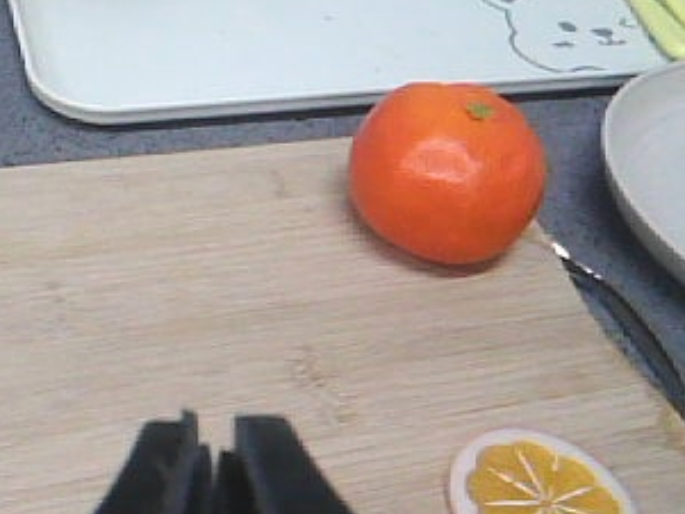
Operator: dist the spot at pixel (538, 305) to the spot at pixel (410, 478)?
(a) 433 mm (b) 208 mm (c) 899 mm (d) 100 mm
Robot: d
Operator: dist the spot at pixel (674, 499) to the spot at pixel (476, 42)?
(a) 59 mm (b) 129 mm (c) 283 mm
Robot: c
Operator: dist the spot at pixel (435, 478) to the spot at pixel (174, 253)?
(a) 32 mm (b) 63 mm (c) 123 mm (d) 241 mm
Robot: c
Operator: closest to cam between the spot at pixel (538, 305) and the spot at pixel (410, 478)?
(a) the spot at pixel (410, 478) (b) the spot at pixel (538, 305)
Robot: a
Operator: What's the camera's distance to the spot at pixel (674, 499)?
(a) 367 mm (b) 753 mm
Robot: a
